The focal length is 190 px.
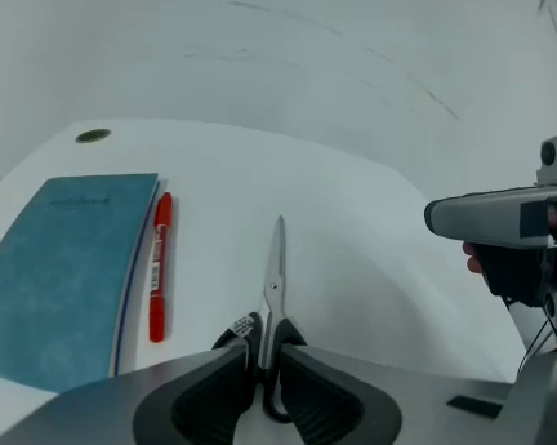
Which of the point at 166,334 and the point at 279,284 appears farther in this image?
the point at 279,284

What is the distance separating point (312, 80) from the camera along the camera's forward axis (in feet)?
1.81

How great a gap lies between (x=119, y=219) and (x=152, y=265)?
0.06m

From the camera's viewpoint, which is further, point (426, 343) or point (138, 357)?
point (426, 343)

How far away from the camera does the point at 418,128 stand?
2.347 feet

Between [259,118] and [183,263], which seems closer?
[183,263]

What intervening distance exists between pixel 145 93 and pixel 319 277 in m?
0.68

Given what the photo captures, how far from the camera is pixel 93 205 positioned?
0.493 feet

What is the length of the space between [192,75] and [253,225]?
0.55 metres

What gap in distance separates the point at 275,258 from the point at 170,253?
0.304ft

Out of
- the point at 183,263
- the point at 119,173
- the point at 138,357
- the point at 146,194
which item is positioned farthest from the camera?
the point at 119,173

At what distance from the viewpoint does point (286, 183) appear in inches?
11.83

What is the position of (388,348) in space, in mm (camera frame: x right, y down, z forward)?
(98, 105, 136)

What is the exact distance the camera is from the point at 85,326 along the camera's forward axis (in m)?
0.07

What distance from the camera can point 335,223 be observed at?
25.4cm

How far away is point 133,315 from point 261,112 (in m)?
0.64

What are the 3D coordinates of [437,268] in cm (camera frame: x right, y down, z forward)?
(25.1, 6.4, 25.7)

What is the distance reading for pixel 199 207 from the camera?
205 millimetres

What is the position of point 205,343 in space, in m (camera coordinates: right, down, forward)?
(-0.046, 0.077, 0.104)

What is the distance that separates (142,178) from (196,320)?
184mm

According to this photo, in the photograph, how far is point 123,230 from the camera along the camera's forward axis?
13.9 cm

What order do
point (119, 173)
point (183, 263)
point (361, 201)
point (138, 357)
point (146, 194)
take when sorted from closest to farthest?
1. point (138, 357)
2. point (183, 263)
3. point (146, 194)
4. point (119, 173)
5. point (361, 201)

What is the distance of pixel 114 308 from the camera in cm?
9.1
